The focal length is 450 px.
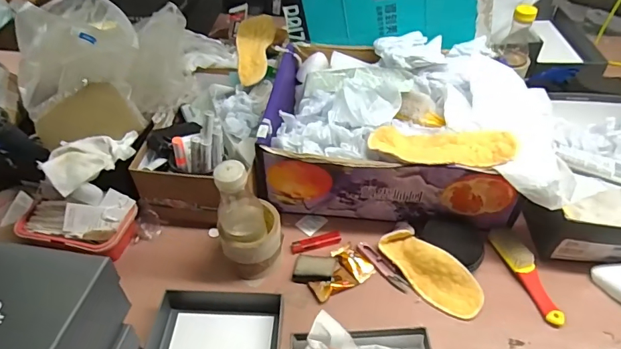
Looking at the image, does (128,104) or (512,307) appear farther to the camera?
(128,104)

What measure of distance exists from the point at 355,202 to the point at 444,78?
249mm

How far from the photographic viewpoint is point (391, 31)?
0.83 meters

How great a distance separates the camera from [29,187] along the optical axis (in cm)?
74.6

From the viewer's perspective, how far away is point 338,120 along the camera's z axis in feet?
2.30

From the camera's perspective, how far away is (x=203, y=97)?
77.8cm

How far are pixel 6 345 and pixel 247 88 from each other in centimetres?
57.0

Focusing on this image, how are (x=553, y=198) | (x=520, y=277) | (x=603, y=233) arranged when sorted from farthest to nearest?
(x=603, y=233) > (x=520, y=277) > (x=553, y=198)

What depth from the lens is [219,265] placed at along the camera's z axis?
2.156ft

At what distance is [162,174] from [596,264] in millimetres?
663

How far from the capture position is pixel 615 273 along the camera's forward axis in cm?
63.5

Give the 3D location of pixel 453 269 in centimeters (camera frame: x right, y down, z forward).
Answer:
(20.1, 13.4, 62.6)

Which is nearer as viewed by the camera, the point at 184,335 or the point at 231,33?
the point at 184,335

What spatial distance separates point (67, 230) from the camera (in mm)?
657

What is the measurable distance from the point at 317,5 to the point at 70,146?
0.47 metres

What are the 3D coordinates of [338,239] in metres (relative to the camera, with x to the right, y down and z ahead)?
(0.045, 0.103, 0.700)

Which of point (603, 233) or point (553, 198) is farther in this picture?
point (603, 233)

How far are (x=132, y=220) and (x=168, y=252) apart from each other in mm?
79

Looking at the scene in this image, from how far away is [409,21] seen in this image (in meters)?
0.80

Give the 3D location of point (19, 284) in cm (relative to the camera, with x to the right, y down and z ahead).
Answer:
(-28.5, 10.8, 43.6)

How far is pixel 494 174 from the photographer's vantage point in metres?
0.61

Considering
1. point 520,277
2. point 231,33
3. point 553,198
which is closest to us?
point 553,198

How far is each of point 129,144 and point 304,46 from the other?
1.207ft
